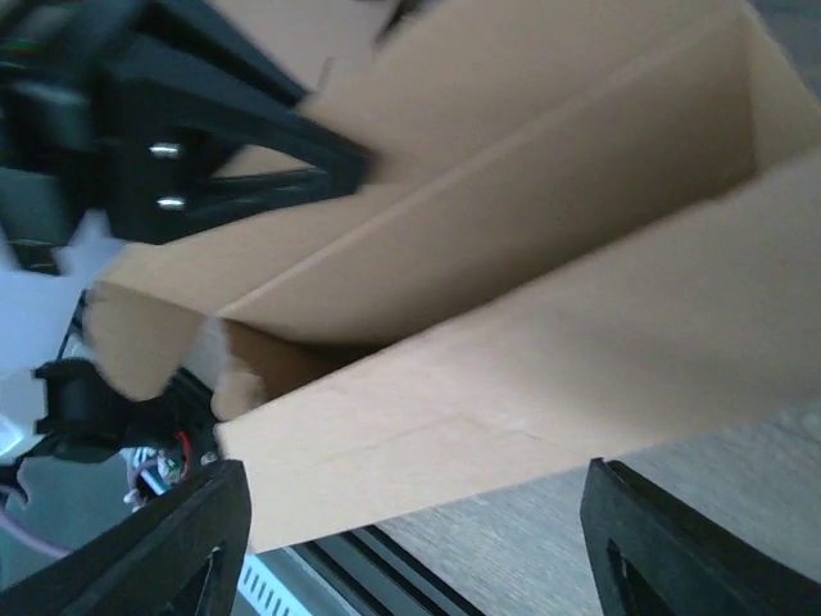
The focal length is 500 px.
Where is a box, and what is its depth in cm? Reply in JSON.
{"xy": [611, 157], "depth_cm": 19.0}
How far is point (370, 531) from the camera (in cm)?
39.9
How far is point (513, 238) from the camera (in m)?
0.23
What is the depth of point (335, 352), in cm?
31.4
